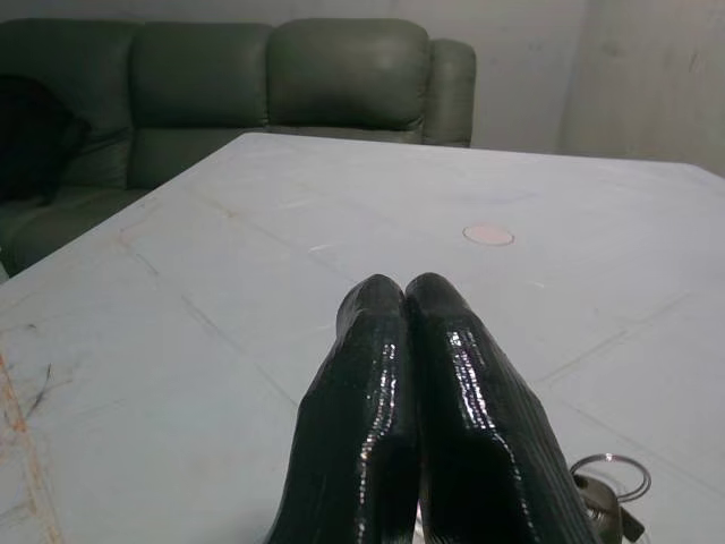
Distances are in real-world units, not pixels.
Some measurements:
* **Euclidean the point at 598,346–the point at 566,263:** 12 centimeters.
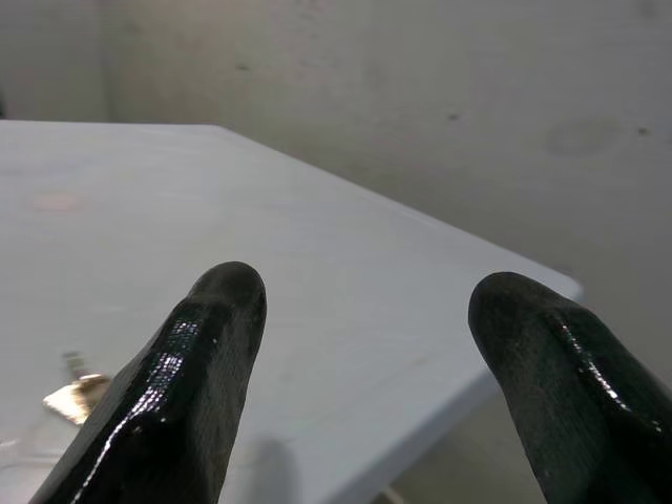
* **Euclidean the point at 245,289–the brass key at 77,392:** 16 centimeters.
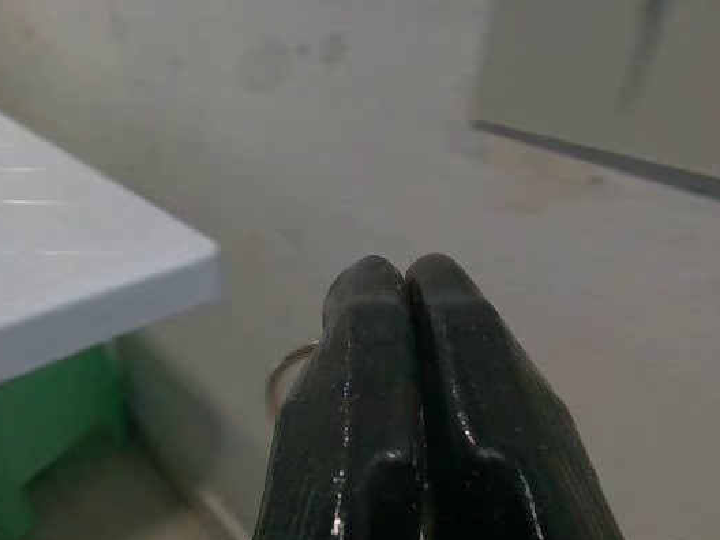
* **Euclidean the point at 273,67–the point at 281,52:** 2 centimeters.
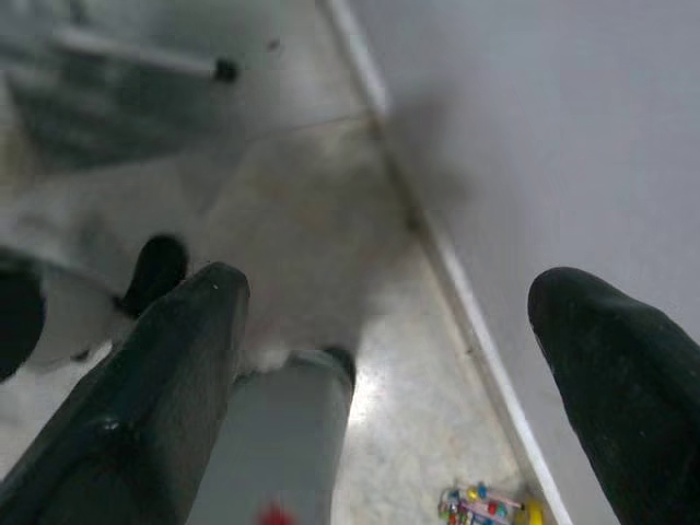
* **Euclidean the point at 465,387–the light skirting strip at 438,251:** 19 centimeters.
